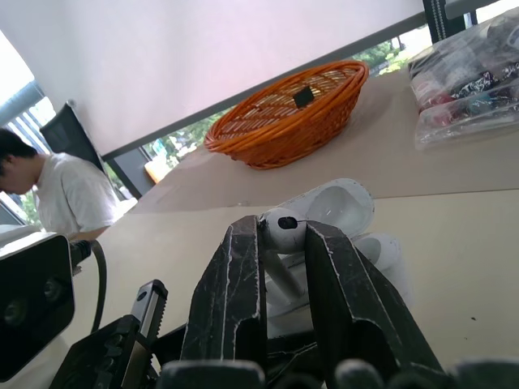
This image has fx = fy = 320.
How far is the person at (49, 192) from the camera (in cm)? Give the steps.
True span ≈ 25.6 cm
Endpoints: (39, 219), (65, 153)
Apparent span = √((65 − 39)² + (219 − 153)²) = 71 px
Distance from the camera = focal length × true span / apparent span = 320 × 25.6 / 71 = 115.4 cm
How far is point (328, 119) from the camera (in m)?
0.40
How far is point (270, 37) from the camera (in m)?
0.79
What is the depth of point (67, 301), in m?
0.12
